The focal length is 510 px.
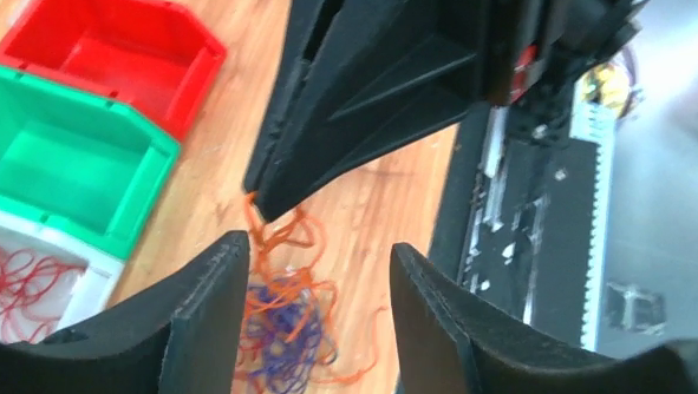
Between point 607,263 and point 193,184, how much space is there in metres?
0.417

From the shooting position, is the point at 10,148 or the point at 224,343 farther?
the point at 10,148

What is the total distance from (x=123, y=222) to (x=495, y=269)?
1.142ft

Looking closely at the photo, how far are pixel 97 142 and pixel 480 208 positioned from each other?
0.393m

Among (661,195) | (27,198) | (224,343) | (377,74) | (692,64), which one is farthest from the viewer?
(692,64)

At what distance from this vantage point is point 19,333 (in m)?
0.421

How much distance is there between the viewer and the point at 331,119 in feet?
0.476

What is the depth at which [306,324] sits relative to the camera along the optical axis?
45.8 centimetres

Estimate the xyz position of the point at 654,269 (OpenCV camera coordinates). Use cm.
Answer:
(30.2, 7.1, 52.1)

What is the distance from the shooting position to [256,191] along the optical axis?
15.2 centimetres

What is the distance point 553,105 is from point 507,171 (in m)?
0.097

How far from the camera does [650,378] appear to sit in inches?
1.52

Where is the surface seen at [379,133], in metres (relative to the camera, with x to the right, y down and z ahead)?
(0.010, -0.021, 0.166)

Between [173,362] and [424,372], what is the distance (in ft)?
0.149

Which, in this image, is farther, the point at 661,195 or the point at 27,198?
the point at 661,195

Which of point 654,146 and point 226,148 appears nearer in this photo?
point 226,148

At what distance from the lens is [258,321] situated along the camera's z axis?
451 mm

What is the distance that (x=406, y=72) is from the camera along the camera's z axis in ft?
0.497

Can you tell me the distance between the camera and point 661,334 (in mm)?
496

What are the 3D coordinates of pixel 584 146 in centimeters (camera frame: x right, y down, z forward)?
(25.3, -5.5, 56.2)

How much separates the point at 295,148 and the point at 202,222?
366 millimetres

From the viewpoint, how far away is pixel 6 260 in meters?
0.440

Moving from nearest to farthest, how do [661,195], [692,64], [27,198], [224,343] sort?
[224,343] → [27,198] → [661,195] → [692,64]
